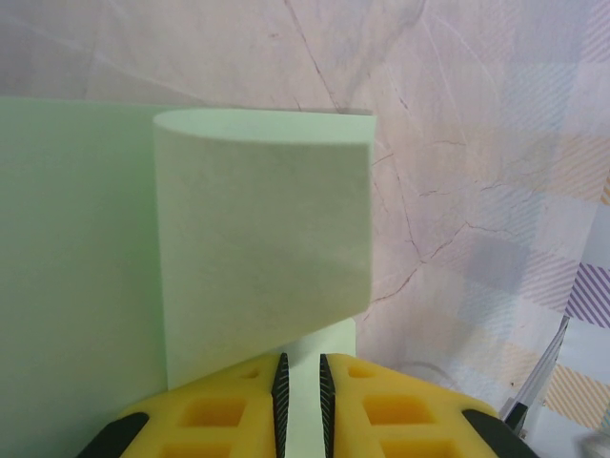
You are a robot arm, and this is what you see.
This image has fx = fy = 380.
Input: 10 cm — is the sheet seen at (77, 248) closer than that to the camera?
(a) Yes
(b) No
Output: (a)
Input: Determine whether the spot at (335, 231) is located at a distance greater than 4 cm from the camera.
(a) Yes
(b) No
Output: (a)
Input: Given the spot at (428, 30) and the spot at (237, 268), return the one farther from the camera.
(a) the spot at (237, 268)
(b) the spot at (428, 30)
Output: (b)
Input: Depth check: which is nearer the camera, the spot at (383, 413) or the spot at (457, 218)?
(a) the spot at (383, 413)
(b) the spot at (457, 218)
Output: (a)
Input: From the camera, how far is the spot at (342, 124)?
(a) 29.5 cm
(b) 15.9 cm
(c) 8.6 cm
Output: (c)
